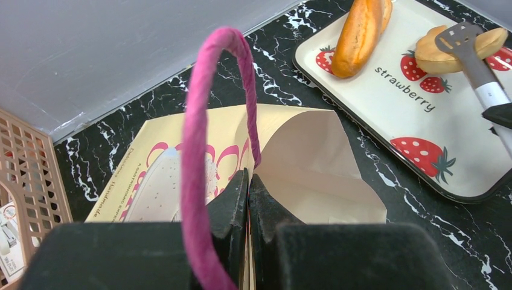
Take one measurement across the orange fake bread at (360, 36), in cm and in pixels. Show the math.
Real size ≈ 5.8 cm
Endpoints: (342, 29), (377, 43)
Apparent size = √((377 - 342)² + (43 - 29)²) = 38 px
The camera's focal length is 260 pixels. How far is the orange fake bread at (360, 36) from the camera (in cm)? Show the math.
Distance from the camera = focal length × real size / apparent size = 260 × 5.8 / 38 = 39.7 cm
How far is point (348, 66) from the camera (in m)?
0.402
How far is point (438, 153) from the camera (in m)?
0.357
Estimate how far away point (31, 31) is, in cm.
34.5
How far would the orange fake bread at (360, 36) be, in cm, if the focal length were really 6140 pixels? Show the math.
Distance from the camera = focal length × real size / apparent size = 6140 × 5.8 / 38 = 937.2 cm
